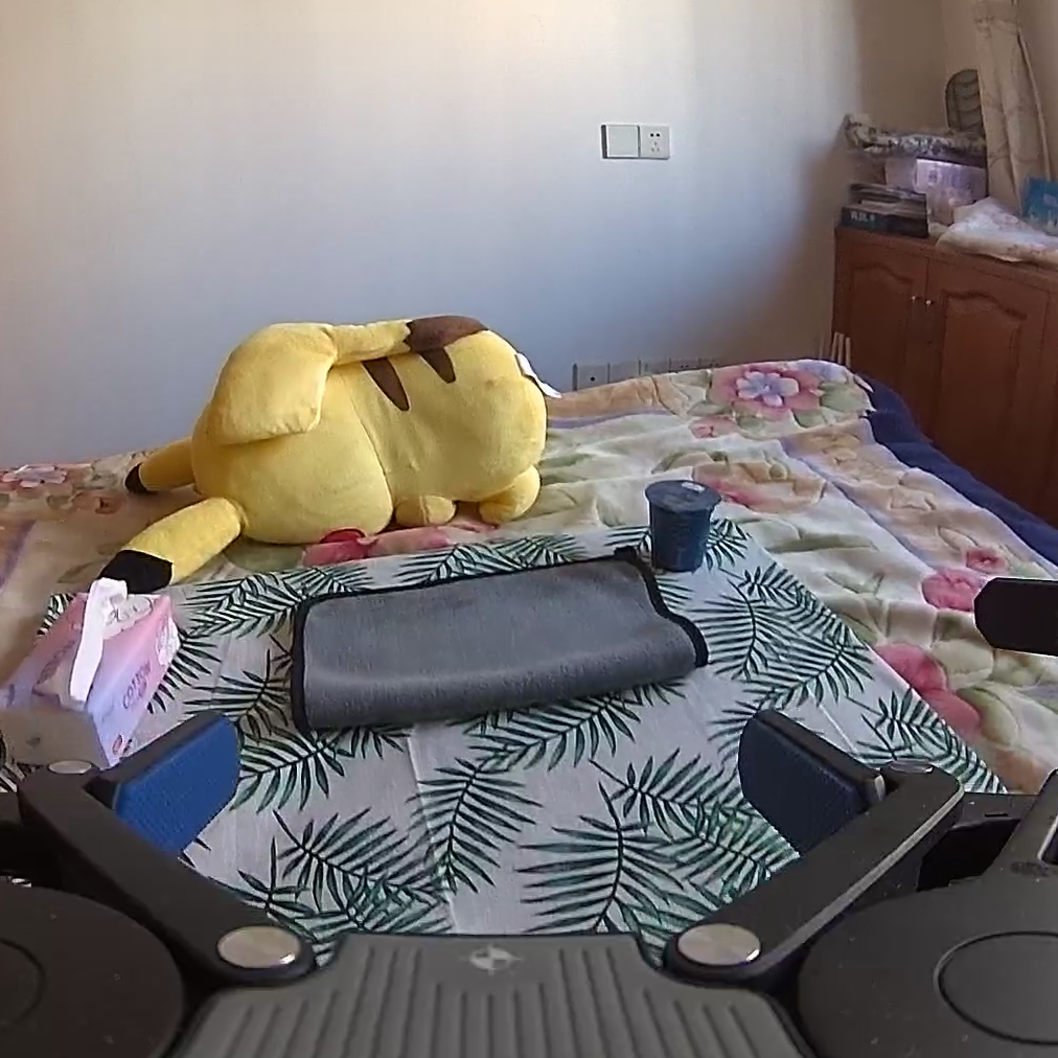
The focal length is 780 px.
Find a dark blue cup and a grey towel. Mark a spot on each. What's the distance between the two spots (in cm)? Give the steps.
Dark blue cup: at (682, 526), depth ~ 67.4 cm
Grey towel: at (493, 646), depth ~ 58.1 cm
Difference across the image ~ 18.9 cm
Depth difference = 67.4 - 58.1 = 9.3 cm
Total distance = sqrt(difference across the image**2 + depth difference**2) = sqrt(18.9**2 + 9.3**2) = 21.1 cm
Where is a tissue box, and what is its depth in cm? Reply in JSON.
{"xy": [96, 677], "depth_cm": 47.7}
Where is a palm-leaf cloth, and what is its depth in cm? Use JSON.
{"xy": [541, 850], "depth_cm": 41.4}
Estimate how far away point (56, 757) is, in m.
0.462
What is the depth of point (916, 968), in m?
0.052
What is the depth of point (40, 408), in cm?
166.5
